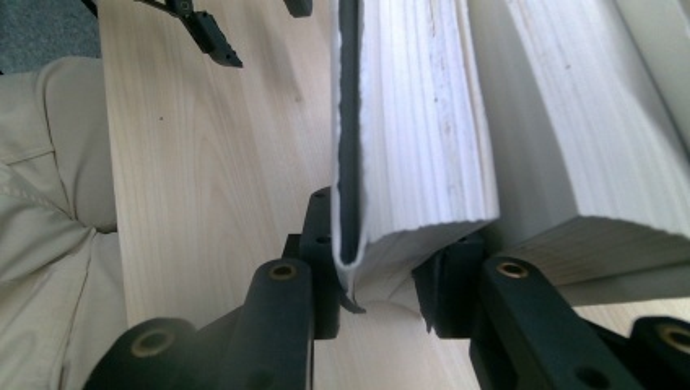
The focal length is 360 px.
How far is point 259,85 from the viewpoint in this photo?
299 millimetres

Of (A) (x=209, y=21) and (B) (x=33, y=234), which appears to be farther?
(B) (x=33, y=234)

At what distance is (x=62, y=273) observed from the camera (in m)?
0.301

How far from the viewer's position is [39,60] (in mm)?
925

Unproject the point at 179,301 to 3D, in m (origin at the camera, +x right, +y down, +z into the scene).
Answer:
(-0.111, 0.072, 0.238)

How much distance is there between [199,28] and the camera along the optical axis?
0.713 feet

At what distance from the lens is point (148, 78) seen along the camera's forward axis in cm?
29.3

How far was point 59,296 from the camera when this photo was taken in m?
0.294

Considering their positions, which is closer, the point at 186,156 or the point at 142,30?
the point at 186,156

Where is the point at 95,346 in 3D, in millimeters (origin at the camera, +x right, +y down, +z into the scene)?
(-203, 125, 286)

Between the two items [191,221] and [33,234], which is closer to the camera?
[191,221]

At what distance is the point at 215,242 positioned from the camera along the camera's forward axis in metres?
0.253

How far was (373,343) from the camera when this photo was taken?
0.788 ft

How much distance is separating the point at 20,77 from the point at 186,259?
25.3cm

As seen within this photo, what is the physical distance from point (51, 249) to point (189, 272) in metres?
0.156

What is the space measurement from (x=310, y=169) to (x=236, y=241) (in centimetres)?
7.7

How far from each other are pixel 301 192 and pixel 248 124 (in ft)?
0.241
